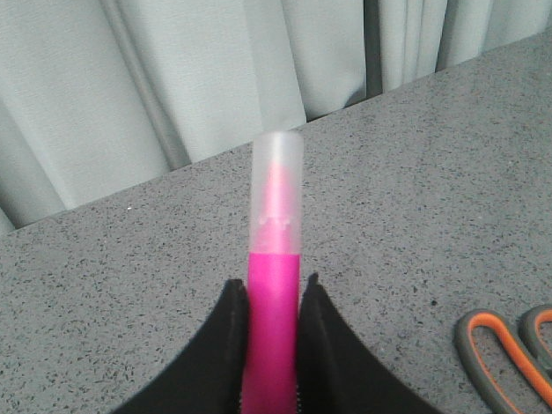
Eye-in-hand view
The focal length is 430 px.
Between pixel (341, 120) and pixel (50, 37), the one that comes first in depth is pixel (50, 37).
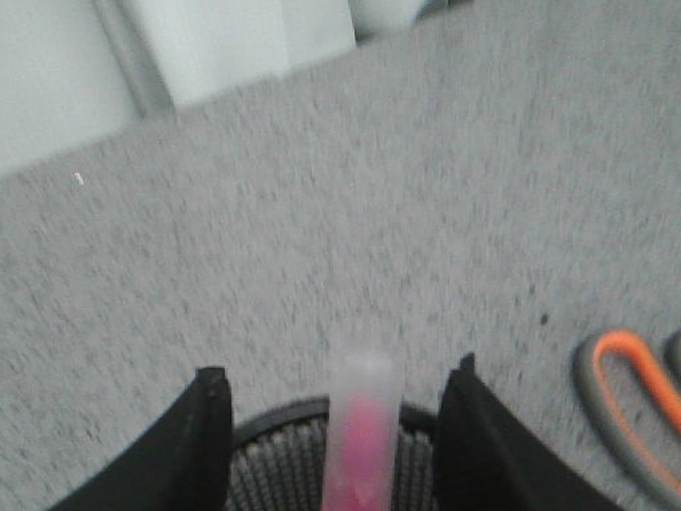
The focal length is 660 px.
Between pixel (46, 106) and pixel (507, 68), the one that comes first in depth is pixel (46, 106).
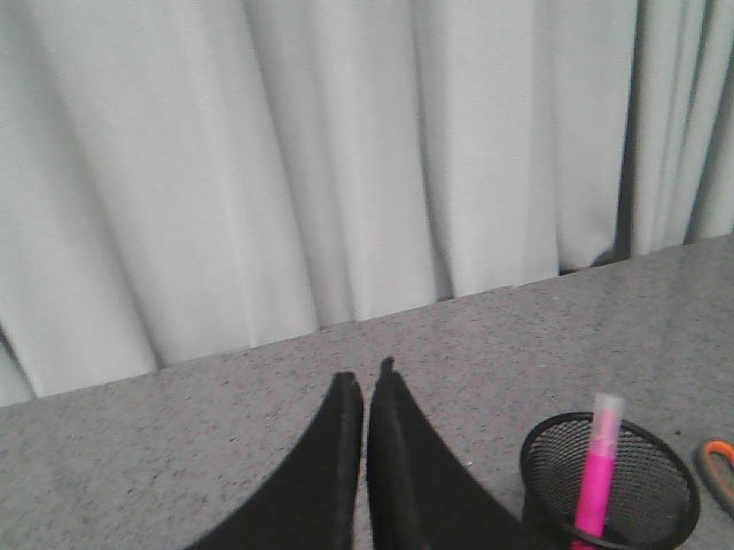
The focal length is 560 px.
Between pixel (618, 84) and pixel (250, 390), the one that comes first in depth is pixel (250, 390).
